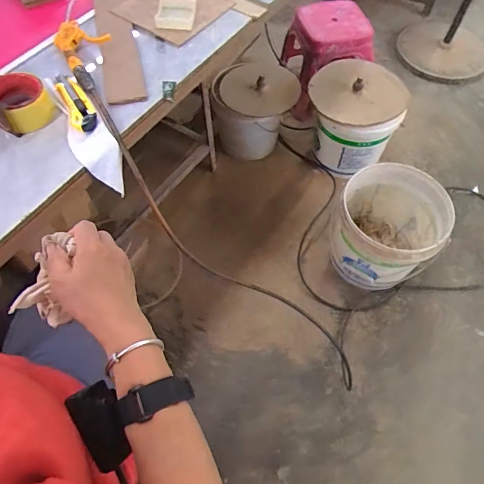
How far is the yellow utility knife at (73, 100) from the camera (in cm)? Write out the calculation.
Edges: (61, 74), (90, 133)
True span across the view ≈ 10.7 cm
Apparent span = √((90 − 61)² + (133 − 74)²) = 66 px
Focal length ≈ 410 px
Distance from the camera = focal length × true span ÷ apparent span = 410 × 10.7 ÷ 66 = 66.5 cm
